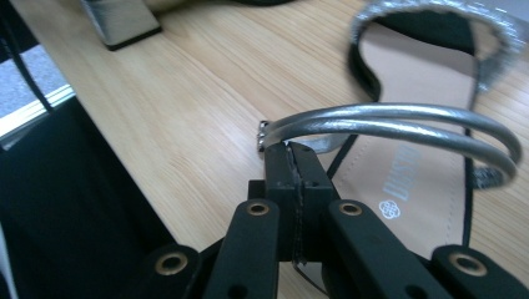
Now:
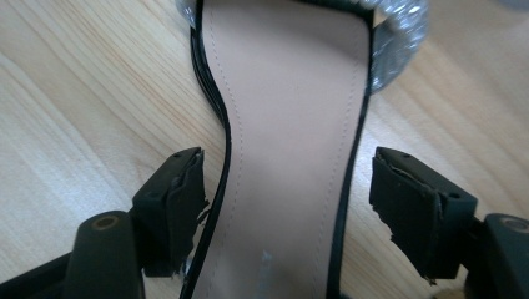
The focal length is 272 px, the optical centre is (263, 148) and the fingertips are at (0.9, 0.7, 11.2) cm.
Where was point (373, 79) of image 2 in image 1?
[479, 84]
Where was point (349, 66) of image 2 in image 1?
[458, 74]
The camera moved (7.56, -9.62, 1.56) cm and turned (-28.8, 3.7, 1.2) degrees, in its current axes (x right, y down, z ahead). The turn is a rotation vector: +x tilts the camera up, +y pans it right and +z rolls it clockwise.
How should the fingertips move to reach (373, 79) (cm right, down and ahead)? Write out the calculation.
Match in image 1: (479, 84)
Lens distortion: small
With the camera's turn undone = (479, 84) rotated by (28.8, -3.7, -1.2) degrees = (507, -93)
Disparity in y = -93 - 79 = -172 px
Pixels from centre = -93 - 148 = -241 px
Depth = (focal length × move down - pixels from centre × move ahead) / disparity = (272 × (-9.62) - (-241) × 1.56) / (-172) = (-2616.64 - (-375.96)) / (-172) = -2240.68 / (-172) = 13.0 cm
Right of the camera = (x - centre x) × depth / focal length = (373 - 263) × 13.0 / 272 = 5.3 cm
Down from the camera = (y - centre y) × depth / focal length = (79 - 148) × 13.0 / 272 = -3.3 cm
Offset = (right, down, depth) - fingertips = (5.3, -3.3, 13.0) - (0.9, 0.7, 11.2) = (4.4, -4.0, 1.8) cm
Is that point where the fingertips would close? no
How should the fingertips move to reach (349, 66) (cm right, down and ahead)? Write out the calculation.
Match in image 1: (458, 74)
Lens distortion: small
With the camera's turn undone = (458, 74) rotated by (28.8, -3.7, -1.2) degrees = (488, -110)
Disparity in y = -110 - 66 = -176 px
Pixels from centre = -110 - 148 = -258 px
Depth = (focal length × move down - pixels from centre × move ahead) / disparity = (272 × (-9.62) - (-258) × 1.56) / (-176) = (-2616.64 - (-402.48)) / (-176) = -2214.16 / (-176) = 12.6 cm
Right of the camera = (x - centre x) × depth / focal length = (349 - 263) × 12.6 / 272 = 4.0 cm
Down from the camera = (y - centre y) × depth / focal length = (66 - 148) × 12.6 / 272 = -3.8 cm
Offset = (right, down, depth) - fingertips = (4.0, -3.8, 12.6) - (0.9, 0.7, 11.2) = (3.1, -4.5, 1.4) cm
Is that point where the fingertips would close? no
